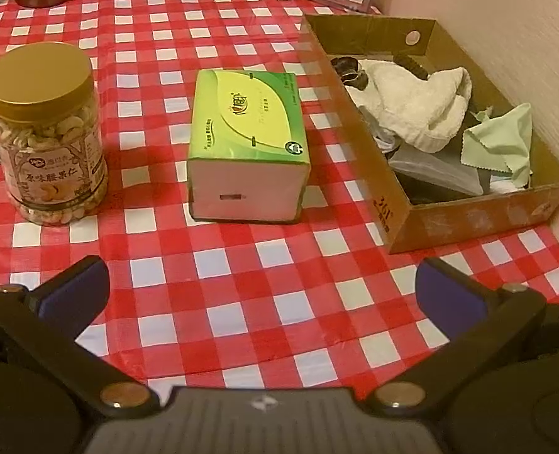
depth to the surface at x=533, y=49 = 45 cm
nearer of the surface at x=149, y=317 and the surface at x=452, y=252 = the surface at x=149, y=317
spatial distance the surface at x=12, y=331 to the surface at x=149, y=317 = 29 cm
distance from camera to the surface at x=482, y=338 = 8 cm
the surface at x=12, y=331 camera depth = 8 cm
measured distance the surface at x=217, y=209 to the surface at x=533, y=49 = 39 cm
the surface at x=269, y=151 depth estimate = 37 cm
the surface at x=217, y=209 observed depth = 41 cm
